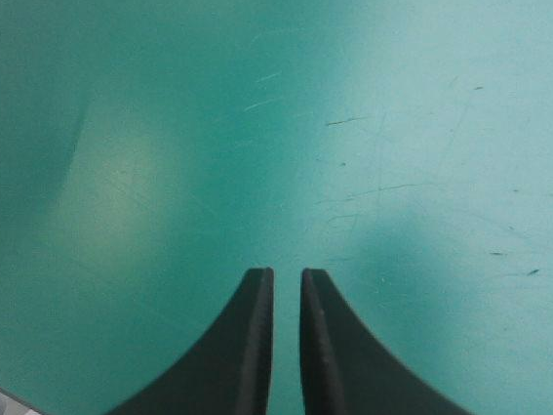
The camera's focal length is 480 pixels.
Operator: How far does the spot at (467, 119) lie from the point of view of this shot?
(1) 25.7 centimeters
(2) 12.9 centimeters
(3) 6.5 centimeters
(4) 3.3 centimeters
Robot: 1
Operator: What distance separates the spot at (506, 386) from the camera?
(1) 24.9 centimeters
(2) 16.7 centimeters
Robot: 1
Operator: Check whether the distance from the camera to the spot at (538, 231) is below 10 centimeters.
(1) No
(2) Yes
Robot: 1
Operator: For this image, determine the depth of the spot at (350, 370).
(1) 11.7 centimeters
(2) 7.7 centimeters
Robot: 2
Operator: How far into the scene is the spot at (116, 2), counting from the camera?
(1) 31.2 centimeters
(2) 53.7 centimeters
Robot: 1
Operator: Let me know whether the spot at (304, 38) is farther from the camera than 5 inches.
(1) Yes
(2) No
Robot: 1
